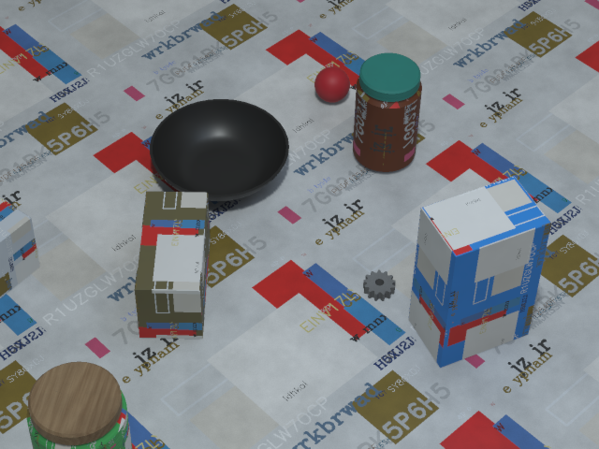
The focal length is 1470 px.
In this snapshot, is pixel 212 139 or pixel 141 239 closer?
pixel 141 239

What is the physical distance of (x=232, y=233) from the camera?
151.3cm

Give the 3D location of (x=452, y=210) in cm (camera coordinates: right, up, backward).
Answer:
(13.7, 1.2, -131.6)

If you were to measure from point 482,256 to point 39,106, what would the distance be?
1.927 ft

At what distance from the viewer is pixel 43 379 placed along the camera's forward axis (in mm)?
1197

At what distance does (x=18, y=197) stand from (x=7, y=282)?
12.9 cm

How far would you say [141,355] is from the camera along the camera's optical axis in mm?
1406

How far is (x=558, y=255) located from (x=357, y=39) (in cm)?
38.7

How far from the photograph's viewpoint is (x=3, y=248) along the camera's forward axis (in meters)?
1.412

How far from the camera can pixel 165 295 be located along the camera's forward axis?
1.371m

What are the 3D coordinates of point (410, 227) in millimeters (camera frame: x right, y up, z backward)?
(115, -3, -1522)

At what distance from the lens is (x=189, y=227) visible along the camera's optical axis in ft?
4.652

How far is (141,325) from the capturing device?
4.609ft

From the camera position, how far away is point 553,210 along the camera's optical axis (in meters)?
1.541

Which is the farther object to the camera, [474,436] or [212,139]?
[212,139]

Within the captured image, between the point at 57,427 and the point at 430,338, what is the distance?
0.398m

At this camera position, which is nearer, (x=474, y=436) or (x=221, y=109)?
(x=474, y=436)
